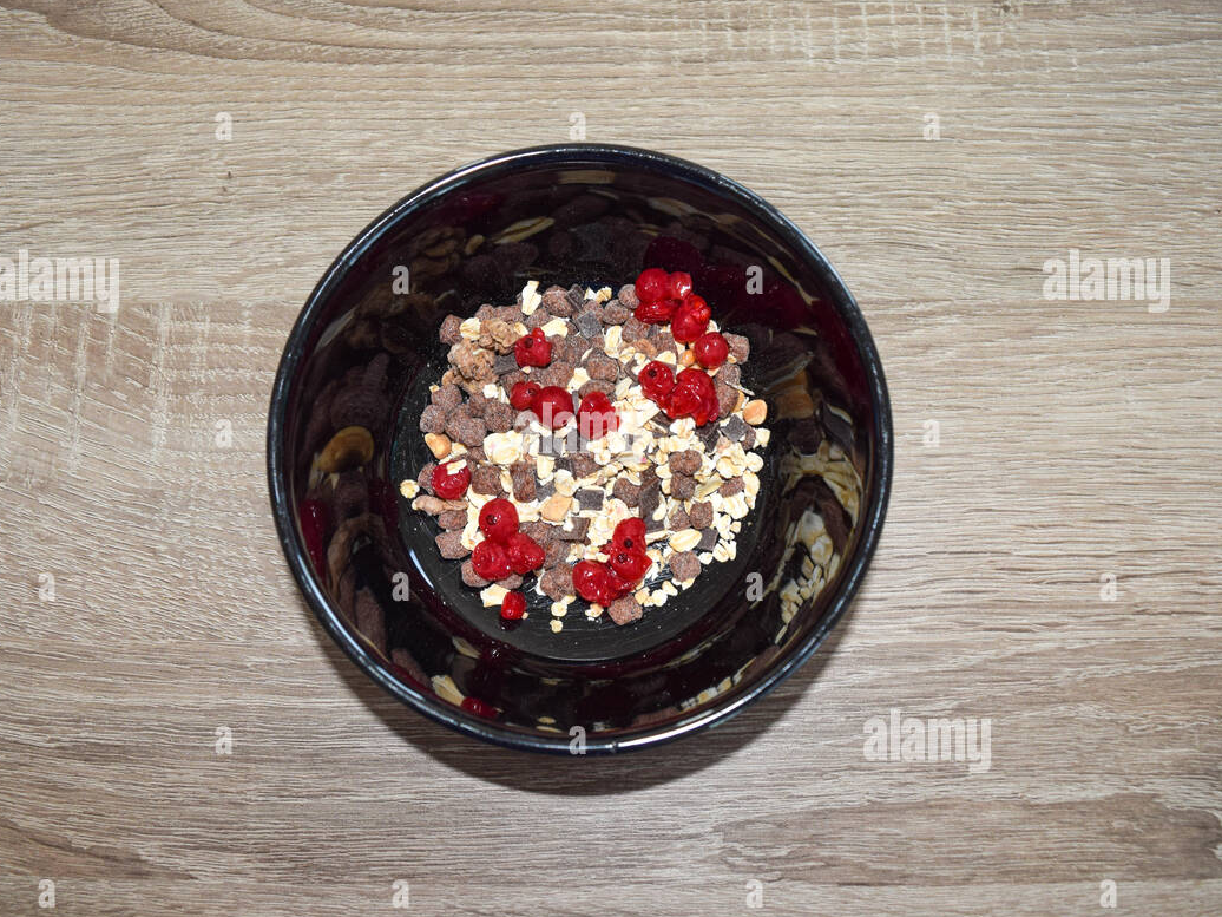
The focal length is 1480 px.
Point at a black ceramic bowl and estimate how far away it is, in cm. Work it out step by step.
Location: (381, 449)
Endpoints: (271, 444), (892, 453)
Size in the image = sqrt((892 - 271)^2 + (453 - 444)^2) = 621 px
True size ≈ 15.0 cm
Depth = focal length * true size / size in the image = 1480 * 15.0 / 621 = 35.7 cm
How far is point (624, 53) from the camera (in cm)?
38.9
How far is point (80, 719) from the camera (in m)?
0.38
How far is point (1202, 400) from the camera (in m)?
0.39
